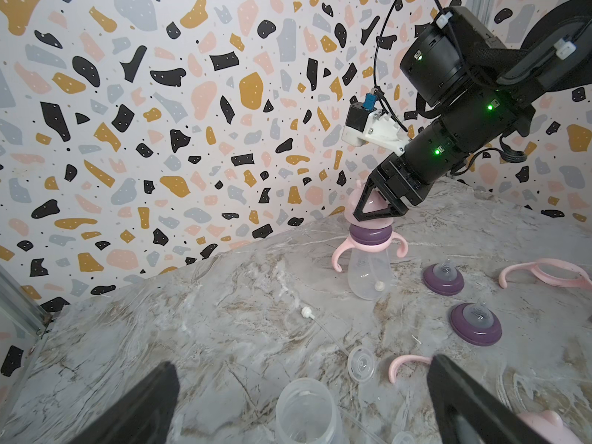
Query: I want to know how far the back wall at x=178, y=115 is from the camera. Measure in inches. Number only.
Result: 19.7
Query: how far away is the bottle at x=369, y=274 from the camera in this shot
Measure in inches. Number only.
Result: 18.5
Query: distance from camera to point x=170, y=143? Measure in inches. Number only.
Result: 20.2
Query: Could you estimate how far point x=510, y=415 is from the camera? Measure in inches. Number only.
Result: 2.4
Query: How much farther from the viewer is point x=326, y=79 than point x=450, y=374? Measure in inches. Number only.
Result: 19.7
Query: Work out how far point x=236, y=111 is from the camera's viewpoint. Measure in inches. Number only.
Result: 21.1
